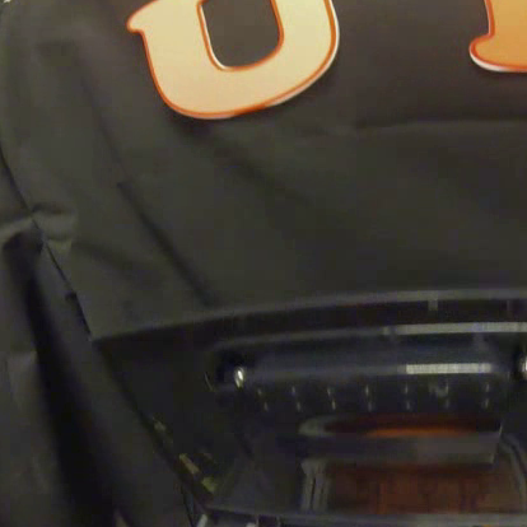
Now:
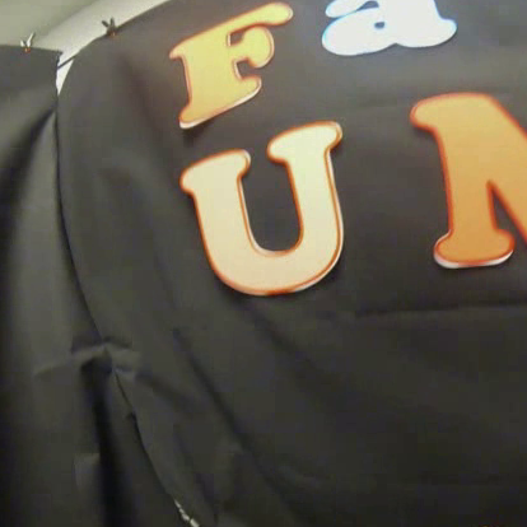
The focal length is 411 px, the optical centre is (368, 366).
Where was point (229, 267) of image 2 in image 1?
[184, 94]
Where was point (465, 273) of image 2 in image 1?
[512, 79]
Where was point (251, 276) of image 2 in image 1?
[213, 99]
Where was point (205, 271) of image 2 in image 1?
[155, 106]
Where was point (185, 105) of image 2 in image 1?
out of view
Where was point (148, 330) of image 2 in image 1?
[87, 189]
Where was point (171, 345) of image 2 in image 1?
[115, 203]
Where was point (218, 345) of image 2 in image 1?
[171, 191]
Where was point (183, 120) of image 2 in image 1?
out of view
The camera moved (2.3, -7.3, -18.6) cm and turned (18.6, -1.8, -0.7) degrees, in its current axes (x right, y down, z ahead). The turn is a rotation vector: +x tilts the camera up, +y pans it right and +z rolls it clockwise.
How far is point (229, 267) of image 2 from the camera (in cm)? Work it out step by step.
In image 1: (184, 94)
Lens distortion: too large to triangulate
Depth by eye ≈ 68.0 cm
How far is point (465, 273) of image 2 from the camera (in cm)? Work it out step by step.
In image 1: (512, 79)
Lens distortion: too large to triangulate
Depth by eye ≈ 58.9 cm
